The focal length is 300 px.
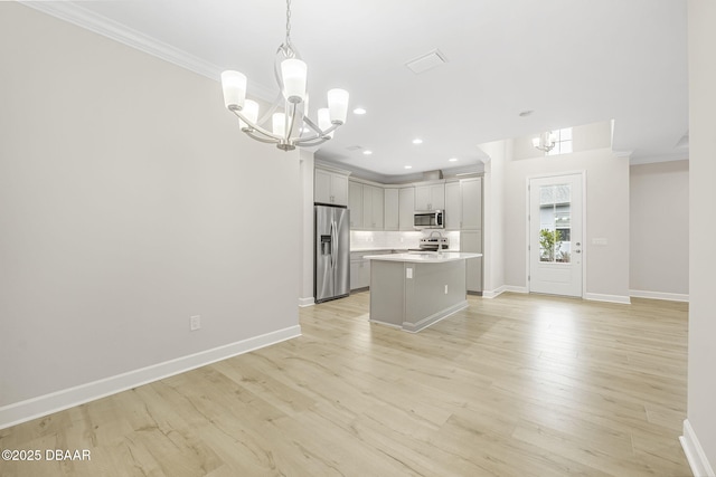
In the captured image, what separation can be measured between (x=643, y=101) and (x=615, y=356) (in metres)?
2.84

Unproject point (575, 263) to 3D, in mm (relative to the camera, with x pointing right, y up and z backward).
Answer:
(4321, -489, -5902)

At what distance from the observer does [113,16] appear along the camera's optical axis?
7.07 ft

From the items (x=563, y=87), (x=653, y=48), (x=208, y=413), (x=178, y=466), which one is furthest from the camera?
(x=563, y=87)

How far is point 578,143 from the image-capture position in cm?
598

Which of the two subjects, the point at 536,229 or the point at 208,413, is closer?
the point at 208,413

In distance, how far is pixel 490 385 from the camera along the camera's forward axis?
7.87 feet

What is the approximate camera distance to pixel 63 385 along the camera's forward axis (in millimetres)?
2064

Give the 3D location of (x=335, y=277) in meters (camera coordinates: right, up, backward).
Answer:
(-0.44, -0.75, -5.68)

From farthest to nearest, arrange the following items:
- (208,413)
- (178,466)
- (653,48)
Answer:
(653,48)
(208,413)
(178,466)

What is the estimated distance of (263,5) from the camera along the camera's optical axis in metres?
2.03

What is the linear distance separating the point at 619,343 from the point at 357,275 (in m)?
4.27

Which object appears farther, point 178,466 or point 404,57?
point 404,57

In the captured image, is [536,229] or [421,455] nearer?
[421,455]

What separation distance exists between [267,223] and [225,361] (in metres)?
1.43

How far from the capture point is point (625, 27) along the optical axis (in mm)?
2188

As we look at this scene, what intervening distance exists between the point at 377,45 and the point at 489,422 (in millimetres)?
2904

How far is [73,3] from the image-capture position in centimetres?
203

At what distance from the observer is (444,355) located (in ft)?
9.95

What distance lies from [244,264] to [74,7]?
226cm

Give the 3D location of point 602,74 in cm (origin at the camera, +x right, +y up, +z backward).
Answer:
(230, 155, -280)

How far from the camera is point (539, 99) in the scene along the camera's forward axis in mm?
3334

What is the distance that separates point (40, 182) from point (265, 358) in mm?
2173
